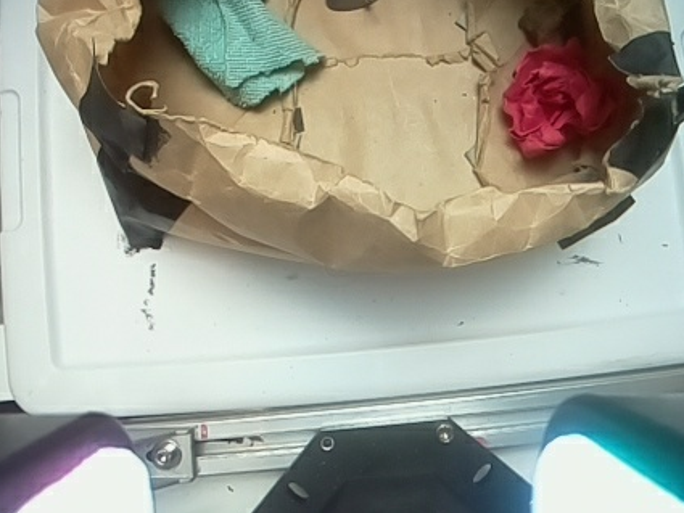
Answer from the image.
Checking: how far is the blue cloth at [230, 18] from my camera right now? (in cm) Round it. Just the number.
29

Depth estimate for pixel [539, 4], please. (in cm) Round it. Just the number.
31

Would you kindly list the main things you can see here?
Brown paper container, teal cloth, crumpled red item, black tape, white surface, metal rail, gripper fingers

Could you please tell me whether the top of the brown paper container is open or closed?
The top of the brown paper container is open.

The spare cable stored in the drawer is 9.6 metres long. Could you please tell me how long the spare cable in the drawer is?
The spare cable in the drawer is 9.6 metres long.

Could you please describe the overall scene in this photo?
A crumpled brown paper container with black tape on its sides sits on a white plastic surface, holding a teal cloth and a crumpled red item. Along the bottom edge are a metal rail, a black bracket and the two glowing fingers of a gripper.

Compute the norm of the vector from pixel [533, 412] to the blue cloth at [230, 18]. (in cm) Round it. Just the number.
29

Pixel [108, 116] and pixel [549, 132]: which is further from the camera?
pixel [549, 132]

